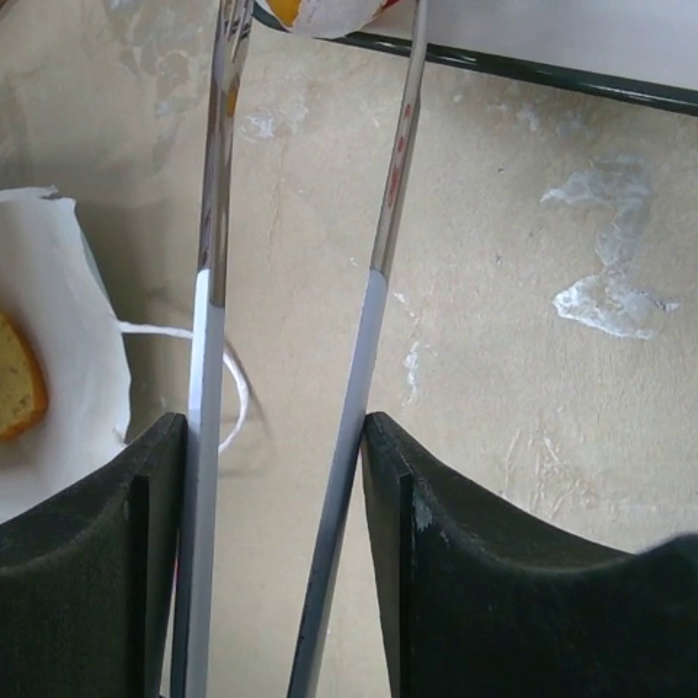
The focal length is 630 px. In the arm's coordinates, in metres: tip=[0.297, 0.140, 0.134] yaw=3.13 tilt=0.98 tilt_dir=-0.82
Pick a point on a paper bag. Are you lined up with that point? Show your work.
Paper bag: pixel (77, 291)
Going straight down, the gripper lands at: (513, 344)
Gap right in the image ~ -0.252 m
Gap up in the image ~ -0.002 m
Image right, in the arm's axes = (cos(yaw), sin(yaw)) = (cos(3.13), sin(3.13)) = (-1.000, 0.012)
Image up, in the arm's axes = (-sin(yaw), cos(yaw)) = (-0.012, -1.000)
Move = gap right * image right + gap up * image up = -0.252 * (-1.000, 0.012) + (-0.002) * (-0.012, -1.000) = (0.252, -0.001) m
Target = tip + move = (0.297, 0.140) + (0.252, -0.001) = (0.549, 0.139) m
Distance to move = sqrt(0.252**2 + (-0.001)**2) = 0.252 m
Lined up (within 0.02 m)? 0.252 >= 0.02, so no
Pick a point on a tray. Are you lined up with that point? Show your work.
Tray: pixel (672, 44)
Going straight down, the gripper lands at: (513, 344)
Gap right in the image ~ 0.042 m
Gap up in the image ~ 0.093 m
Image right, in the arm's axes = (cos(yaw), sin(yaw)) = (cos(3.13), sin(3.13)) = (-1.000, 0.012)
Image up, in the arm's axes = (-sin(yaw), cos(yaw)) = (-0.012, -1.000)
Move = gap right * image right + gap up * image up = 0.042 * (-1.000, 0.012) + 0.093 * (-0.012, -1.000) = (-0.043, -0.092) m
Target = tip + move = (0.297, 0.140) + (-0.043, -0.092) = (0.254, 0.048) m
Distance to move = sqrt((-0.043)**2 + (-0.092)**2) = 0.102 m
Lined up (within 0.02 m)? 0.102 >= 0.02, so no
